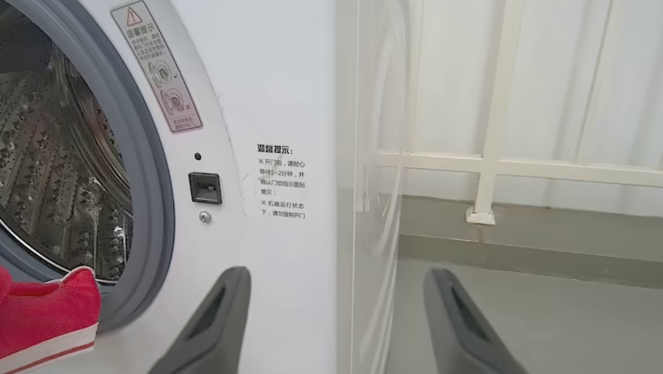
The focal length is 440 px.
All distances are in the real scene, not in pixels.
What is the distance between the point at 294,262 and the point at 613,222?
4.087 ft

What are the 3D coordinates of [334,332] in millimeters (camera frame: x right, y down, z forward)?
(2, 106, 309)

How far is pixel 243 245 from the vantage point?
0.983 ft

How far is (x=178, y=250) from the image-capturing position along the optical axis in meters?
0.340

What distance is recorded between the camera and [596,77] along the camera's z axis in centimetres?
107.7

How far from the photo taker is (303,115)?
25.9 centimetres

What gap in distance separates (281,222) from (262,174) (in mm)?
33

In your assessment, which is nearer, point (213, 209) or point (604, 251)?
point (213, 209)

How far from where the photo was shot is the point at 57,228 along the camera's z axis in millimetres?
675

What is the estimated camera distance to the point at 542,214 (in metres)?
1.279

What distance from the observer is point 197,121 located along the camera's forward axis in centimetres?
29.9

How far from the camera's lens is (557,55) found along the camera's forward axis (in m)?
1.133

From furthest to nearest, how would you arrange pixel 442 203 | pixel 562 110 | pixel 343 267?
pixel 442 203, pixel 562 110, pixel 343 267

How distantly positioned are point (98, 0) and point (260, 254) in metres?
0.192

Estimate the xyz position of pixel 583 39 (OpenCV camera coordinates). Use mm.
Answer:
(609, -353, 1109)

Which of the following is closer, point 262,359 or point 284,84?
point 284,84

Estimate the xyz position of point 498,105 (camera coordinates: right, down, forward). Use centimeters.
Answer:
(41.2, -19.9, 112.0)

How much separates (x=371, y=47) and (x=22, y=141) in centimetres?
61.2

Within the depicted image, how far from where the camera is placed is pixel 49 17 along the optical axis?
29.6 cm

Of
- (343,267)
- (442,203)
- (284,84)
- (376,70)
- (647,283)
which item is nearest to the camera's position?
(284,84)

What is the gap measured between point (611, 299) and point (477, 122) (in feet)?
1.808

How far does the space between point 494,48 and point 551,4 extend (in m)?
0.157

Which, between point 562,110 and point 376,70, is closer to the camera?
point 376,70
